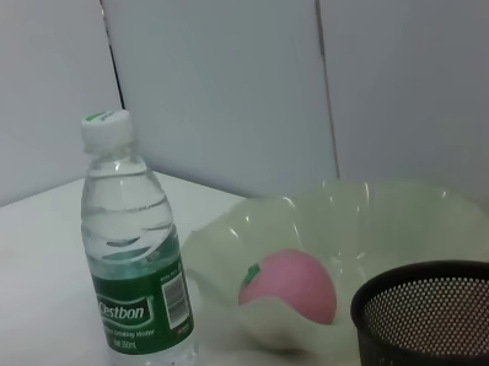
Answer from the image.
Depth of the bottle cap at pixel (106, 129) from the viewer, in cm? Around 44 centimetres.
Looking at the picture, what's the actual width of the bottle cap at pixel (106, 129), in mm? Around 30 millimetres.
